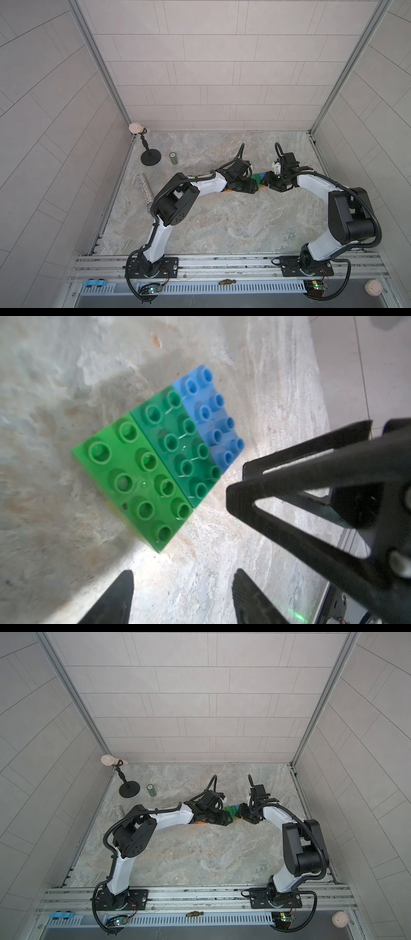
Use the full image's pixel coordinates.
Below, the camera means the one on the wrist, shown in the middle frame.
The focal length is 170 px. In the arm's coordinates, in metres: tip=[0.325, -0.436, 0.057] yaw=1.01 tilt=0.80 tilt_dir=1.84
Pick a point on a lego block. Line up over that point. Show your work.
Lego block: at (157, 465)
Going straight down, the gripper lands at: (154, 554)
Error right in the picture: about -0.010 m
Error up in the picture: about 0.057 m
Picture right, in the arm's axes = (cos(yaw), sin(yaw)) = (cos(1.01), sin(1.01)) = (0.532, 0.847)
Picture up, in the arm's axes = (-sin(yaw), cos(yaw)) = (-0.847, 0.532)
Move = error right * picture right + error up * picture up = -0.010 * (0.532, 0.847) + 0.057 * (-0.847, 0.532) = (-0.054, 0.022) m
New position = tip + move = (0.325, -0.436) + (-0.054, 0.022) = (0.271, -0.414) m
Distance to move = sqrt((-0.054)^2 + 0.022^2) = 0.058 m
Lined up to begin with (within 0.02 m)? 0.058 >= 0.02, so no
